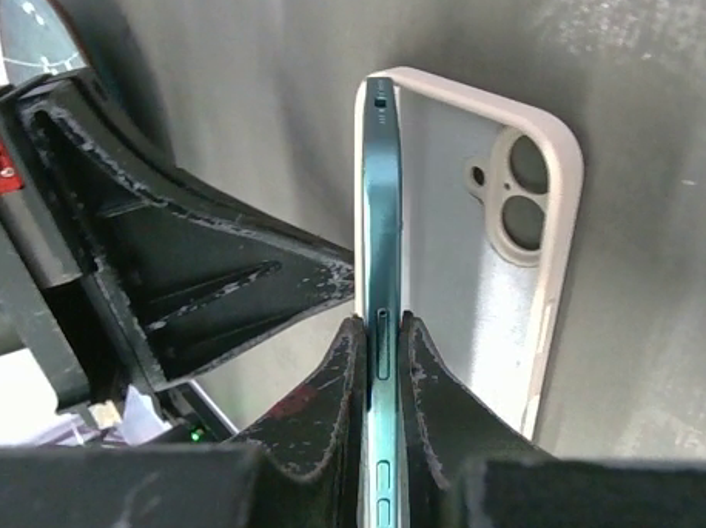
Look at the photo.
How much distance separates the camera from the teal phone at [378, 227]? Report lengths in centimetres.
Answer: 12.0
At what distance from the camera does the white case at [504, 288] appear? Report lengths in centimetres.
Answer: 18.1
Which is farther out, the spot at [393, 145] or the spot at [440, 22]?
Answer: spot at [440, 22]
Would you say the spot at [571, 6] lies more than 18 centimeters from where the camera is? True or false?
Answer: False
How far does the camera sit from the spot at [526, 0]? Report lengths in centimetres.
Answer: 13.9
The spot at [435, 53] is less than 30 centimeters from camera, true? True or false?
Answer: True
